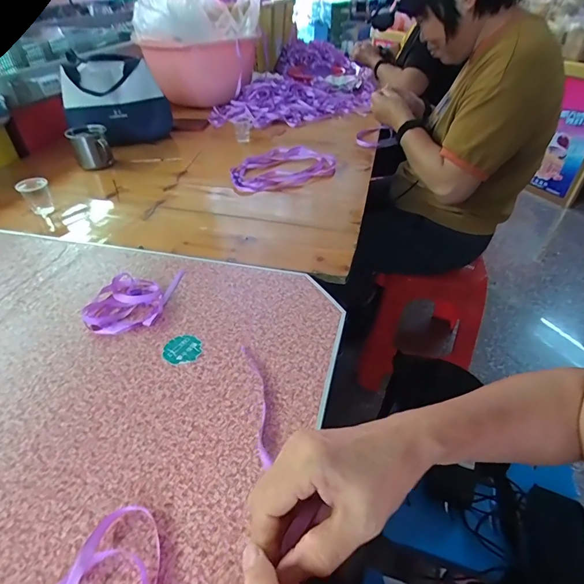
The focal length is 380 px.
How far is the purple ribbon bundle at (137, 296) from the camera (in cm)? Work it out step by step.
Edge pixels: (85, 325), (183, 271)
True span ≈ 15.5 cm
Apparent span = √((183 − 85)² + (325 − 271)²) = 112 px
Distance from the camera = focal length × true span ÷ apparent span = 380 × 15.5 ÷ 112 = 52.6 cm
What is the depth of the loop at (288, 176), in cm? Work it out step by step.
Edge pixels: (231, 177), (335, 158)
True span ≈ 24.3 cm
Apparent span = √((335 − 231)² + (177 − 158)²) = 106 px
Distance from the camera = focal length × true span ÷ apparent span = 380 × 24.3 ÷ 106 = 87.1 cm
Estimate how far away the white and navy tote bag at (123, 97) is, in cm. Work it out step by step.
Edge pixels: (62, 102), (169, 102)
True span ≈ 27.8 cm
Apparent span = 169 − 62 = 107 px
Distance from the camera = focal length × true span ÷ apparent span = 380 × 27.8 ÷ 107 = 98.7 cm
